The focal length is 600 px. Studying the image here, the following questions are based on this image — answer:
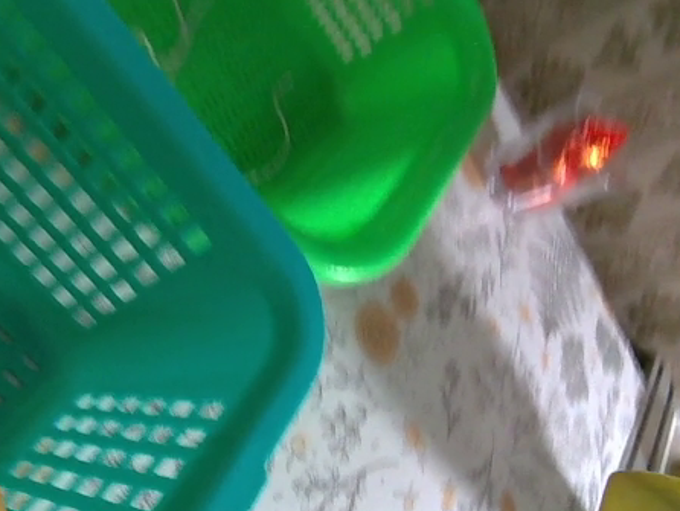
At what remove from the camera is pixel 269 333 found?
185mm

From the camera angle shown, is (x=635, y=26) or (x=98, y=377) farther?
(x=635, y=26)

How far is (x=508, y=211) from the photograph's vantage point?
54.9 centimetres

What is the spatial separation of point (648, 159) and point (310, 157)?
0.43 meters

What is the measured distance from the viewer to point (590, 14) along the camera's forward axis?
61.8 centimetres

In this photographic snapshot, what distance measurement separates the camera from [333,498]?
1.004 ft

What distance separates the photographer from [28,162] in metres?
0.19

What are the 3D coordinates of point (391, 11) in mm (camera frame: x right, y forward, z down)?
(31, 387, -153)

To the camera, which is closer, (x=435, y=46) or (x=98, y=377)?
(x=98, y=377)

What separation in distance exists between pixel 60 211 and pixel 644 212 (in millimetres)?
623

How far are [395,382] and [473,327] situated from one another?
106mm

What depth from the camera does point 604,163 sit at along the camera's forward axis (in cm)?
52.0

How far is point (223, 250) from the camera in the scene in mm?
185

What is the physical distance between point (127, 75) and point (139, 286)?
0.236 ft

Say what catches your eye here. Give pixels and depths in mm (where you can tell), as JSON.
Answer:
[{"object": "pale cable", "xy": [177, 26]}, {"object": "green basket", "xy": [407, 185], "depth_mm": 278}]

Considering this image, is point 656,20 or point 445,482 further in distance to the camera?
point 656,20

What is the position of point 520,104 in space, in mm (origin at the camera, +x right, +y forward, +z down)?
(198, 685, -166)

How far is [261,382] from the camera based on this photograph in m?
0.17
